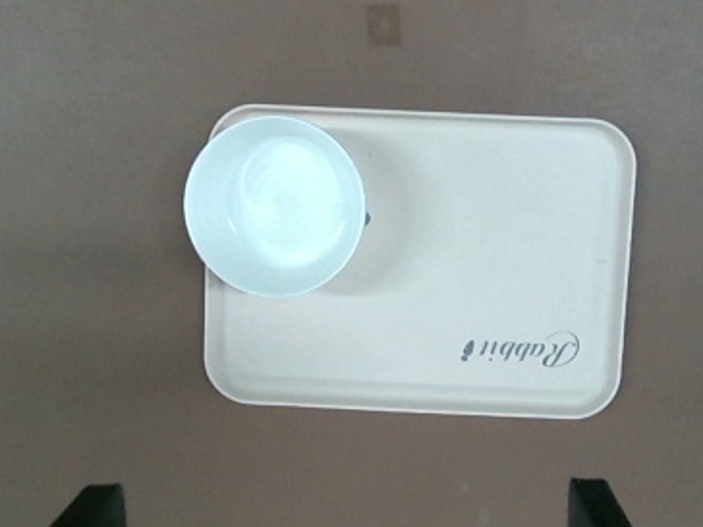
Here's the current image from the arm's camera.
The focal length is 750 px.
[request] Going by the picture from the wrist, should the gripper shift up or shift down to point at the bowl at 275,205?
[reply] Up
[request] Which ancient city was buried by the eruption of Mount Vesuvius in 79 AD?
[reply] The Roman city of Pompeii was buried by that eruption, along with nearby towns such as Herculaneum.
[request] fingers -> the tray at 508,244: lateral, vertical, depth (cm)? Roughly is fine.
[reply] Right 9 cm, then up 1 cm, then forward 38 cm
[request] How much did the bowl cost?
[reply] I can't tell what the bowl cost from a photo.
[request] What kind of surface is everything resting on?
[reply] A plain brownish surface
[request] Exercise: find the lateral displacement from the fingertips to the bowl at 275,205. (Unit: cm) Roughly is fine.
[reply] Left 8 cm
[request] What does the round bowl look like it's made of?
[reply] It looks like smooth, glossy ceramic or plastic, but it's hard to be certain which.
